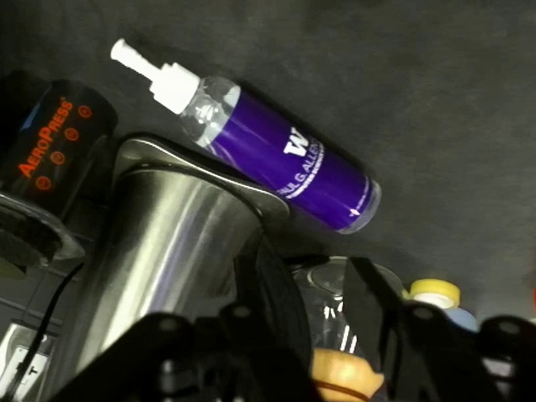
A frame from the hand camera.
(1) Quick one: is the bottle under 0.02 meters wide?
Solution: no
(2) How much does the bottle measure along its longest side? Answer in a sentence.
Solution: At full length, the bottle measures close to 0.215 meters.
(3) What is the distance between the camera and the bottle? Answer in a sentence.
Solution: The camera is separated from the bottle by 0.302 meters.
